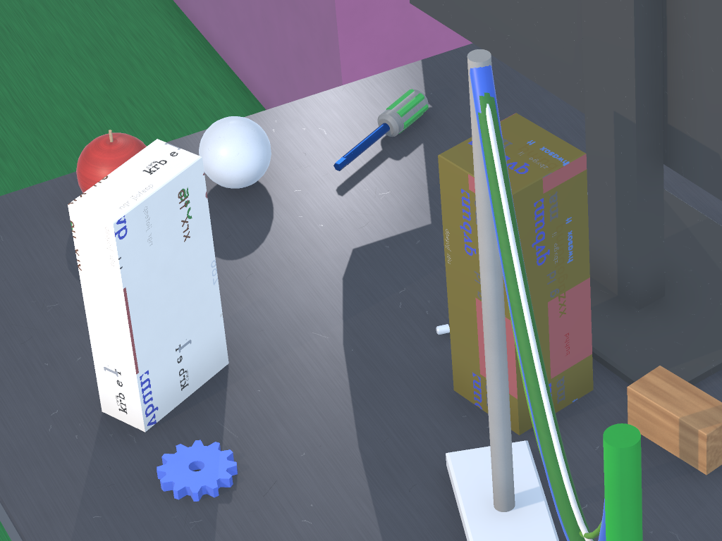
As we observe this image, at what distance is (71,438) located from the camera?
2.017 m

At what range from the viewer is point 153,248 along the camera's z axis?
1950 mm

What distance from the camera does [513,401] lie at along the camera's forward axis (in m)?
1.969

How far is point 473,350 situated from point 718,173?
209 mm

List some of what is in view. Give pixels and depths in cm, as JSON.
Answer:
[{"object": "ball", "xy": [235, 152], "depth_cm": 220.8}, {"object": "screwdriver", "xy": [390, 123], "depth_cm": 227.4}]

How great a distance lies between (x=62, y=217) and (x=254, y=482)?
0.364 m

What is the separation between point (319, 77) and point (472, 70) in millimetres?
1875

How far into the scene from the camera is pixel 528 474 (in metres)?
1.929

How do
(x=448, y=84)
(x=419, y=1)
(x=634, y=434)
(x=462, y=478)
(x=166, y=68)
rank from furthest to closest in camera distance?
(x=166, y=68), (x=448, y=84), (x=419, y=1), (x=462, y=478), (x=634, y=434)

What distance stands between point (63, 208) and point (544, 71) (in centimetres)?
41.0

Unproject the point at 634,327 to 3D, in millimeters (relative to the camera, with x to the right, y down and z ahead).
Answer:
(197, 41, 2055)

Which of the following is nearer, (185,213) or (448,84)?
(185,213)

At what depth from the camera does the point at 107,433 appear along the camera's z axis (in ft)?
6.622

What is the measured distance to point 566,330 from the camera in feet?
6.448

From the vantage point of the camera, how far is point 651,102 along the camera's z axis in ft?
6.469

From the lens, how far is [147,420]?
2013mm

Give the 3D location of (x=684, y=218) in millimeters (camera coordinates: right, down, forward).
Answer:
(244, -40, 2156)

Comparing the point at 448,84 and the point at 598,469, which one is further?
the point at 448,84
